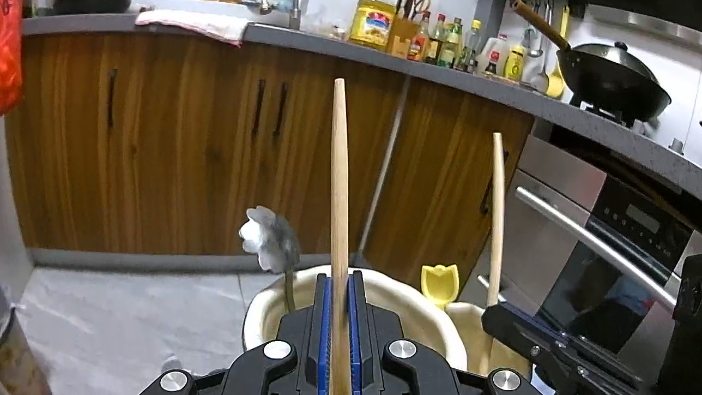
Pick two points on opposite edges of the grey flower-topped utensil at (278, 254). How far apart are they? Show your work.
Physical size ≈ 1.9 cm
Edges: (260, 267), (298, 240)
Size in pixels = √((298 − 260)² + (267 − 240)²) = 47 px
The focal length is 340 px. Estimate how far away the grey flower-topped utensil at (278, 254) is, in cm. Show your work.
Distance = focal length × physical size / size in pixels = 340 × 1.9 / 47 = 13.7 cm
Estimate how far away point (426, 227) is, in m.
0.904
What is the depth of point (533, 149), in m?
0.596
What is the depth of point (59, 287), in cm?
76.3
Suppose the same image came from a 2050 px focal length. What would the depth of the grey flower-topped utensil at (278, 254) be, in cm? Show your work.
Distance = focal length × physical size / size in pixels = 2050 × 1.9 / 47 = 82.9 cm
